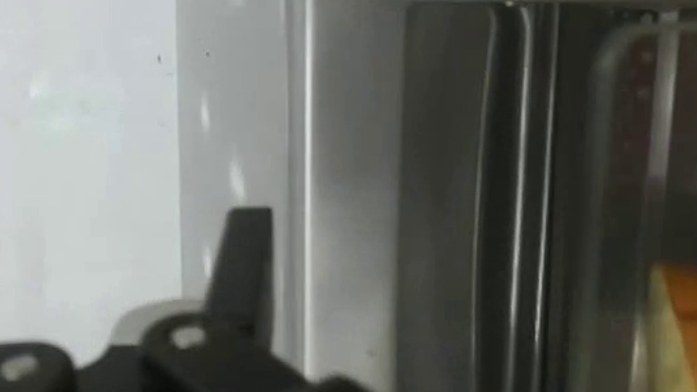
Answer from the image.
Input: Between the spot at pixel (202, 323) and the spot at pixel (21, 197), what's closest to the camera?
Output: spot at pixel (202, 323)
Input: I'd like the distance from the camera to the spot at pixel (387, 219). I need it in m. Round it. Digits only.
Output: 0.24
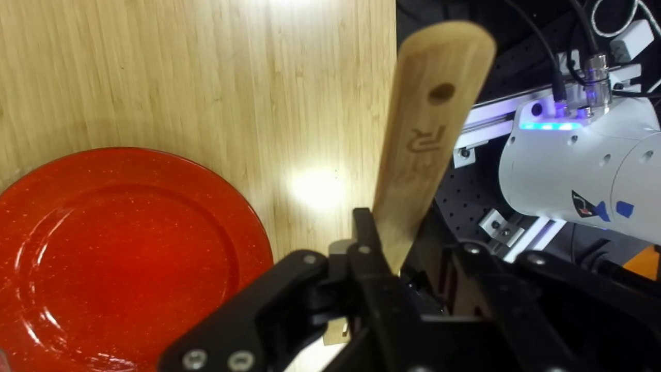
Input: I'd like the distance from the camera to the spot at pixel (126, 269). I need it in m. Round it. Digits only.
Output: 0.36
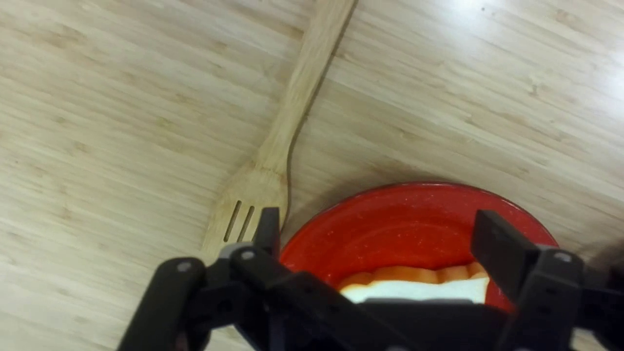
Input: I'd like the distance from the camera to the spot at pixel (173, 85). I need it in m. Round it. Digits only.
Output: 0.28
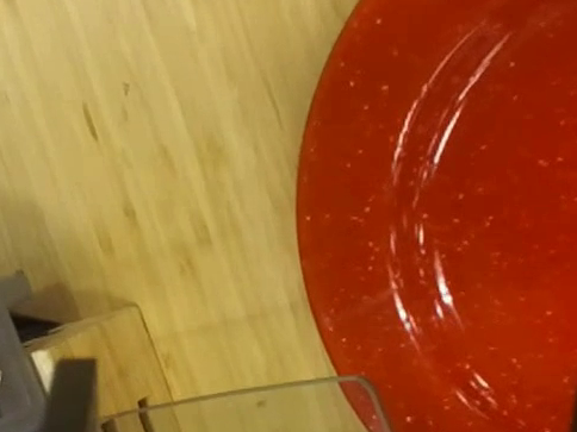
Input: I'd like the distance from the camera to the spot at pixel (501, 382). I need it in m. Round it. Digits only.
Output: 0.34
